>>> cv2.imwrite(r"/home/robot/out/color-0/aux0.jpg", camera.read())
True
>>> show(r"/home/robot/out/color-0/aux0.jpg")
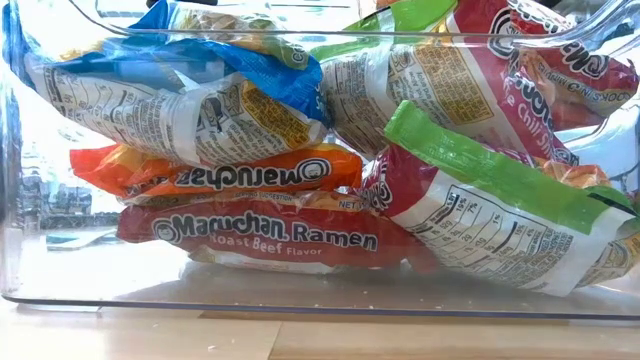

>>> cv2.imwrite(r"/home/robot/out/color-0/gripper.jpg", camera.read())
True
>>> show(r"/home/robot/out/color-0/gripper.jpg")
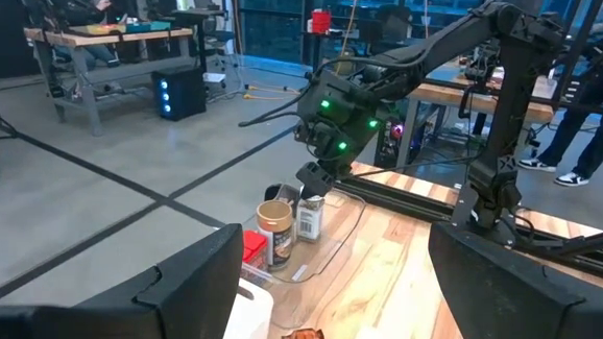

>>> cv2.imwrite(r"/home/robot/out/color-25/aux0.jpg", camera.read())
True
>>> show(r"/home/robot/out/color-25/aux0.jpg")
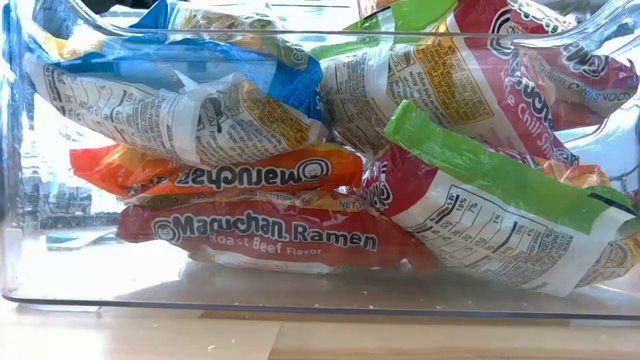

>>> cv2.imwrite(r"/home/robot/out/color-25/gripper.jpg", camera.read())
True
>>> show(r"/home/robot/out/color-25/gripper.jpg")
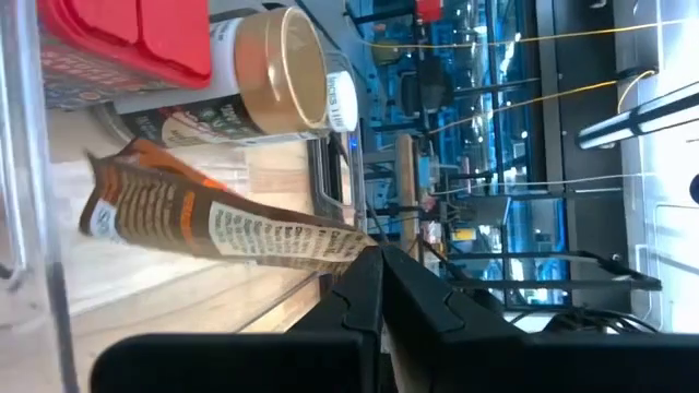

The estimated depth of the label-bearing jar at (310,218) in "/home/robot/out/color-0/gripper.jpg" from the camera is 0.64 m.
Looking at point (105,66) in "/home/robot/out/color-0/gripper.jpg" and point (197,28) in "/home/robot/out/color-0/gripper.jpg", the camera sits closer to point (105,66) in "/home/robot/out/color-0/gripper.jpg".
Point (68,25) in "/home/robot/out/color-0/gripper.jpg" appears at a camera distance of 3.02 m.
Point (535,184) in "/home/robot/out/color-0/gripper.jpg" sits 2.58 m from the camera.
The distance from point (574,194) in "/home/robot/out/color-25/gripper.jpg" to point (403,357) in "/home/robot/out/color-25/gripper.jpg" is 4.61 m.
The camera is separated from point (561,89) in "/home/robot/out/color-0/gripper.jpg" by 1.64 m.
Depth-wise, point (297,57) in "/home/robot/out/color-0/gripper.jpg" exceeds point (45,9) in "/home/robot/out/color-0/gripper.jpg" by 2.41 m.
